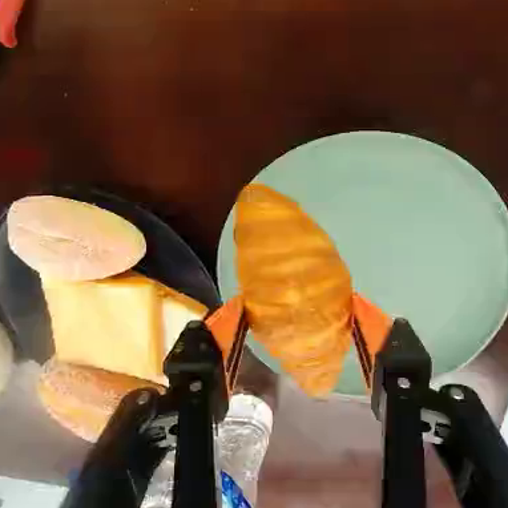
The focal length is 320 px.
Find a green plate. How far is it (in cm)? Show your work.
Position in the image: (420, 228)
Opposite edges: (329, 137), (502, 322)
Apparent size = sqrt((502 - 329)^2 + (322 - 137)^2) = 253 px
True size ≈ 21.5 cm
Distance from the camera = focal length * true size / apparent size = 320 * 21.5 / 253 = 27.2 cm
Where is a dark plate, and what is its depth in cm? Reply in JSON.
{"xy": [169, 263], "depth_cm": 30.6}
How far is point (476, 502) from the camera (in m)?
0.096
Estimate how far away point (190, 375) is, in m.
0.124
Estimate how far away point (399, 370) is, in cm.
12.8
